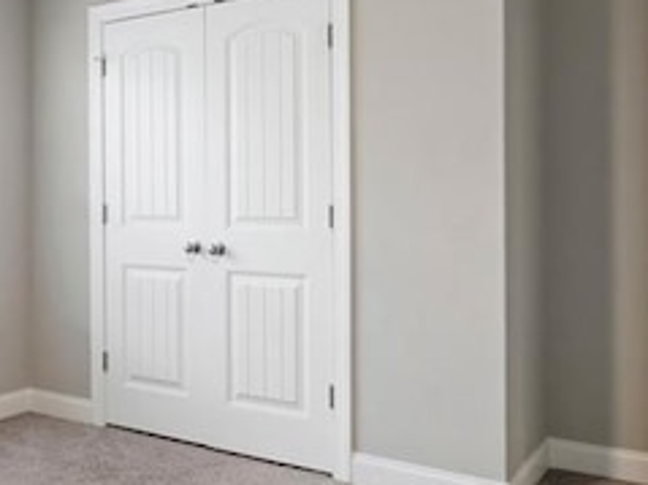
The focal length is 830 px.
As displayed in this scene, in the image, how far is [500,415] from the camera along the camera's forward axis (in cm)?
336

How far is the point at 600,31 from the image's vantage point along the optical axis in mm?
3795

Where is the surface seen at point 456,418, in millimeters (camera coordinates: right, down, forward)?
(466, 657, 3435)

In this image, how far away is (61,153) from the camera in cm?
428

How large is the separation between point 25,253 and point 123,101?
1042 mm

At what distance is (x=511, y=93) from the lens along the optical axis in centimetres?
337

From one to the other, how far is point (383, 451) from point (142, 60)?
209 centimetres

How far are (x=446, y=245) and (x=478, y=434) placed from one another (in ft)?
2.34

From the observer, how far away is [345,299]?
3587 millimetres

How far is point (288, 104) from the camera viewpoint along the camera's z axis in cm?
366

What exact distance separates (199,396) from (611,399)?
1739 millimetres

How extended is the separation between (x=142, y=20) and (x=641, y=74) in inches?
85.9

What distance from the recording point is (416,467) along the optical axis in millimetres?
3506

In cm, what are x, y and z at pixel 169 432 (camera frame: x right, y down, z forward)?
(-76, 92, 407)

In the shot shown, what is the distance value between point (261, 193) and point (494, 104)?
3.44ft

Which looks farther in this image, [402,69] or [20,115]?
[20,115]

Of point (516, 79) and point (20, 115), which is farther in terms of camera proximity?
point (20, 115)

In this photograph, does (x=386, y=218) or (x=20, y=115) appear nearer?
(x=386, y=218)

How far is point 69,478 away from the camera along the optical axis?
11.2 feet

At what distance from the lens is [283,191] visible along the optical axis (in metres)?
3.71

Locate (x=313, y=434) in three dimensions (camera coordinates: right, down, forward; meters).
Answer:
(-0.07, 0.81, 3.72)
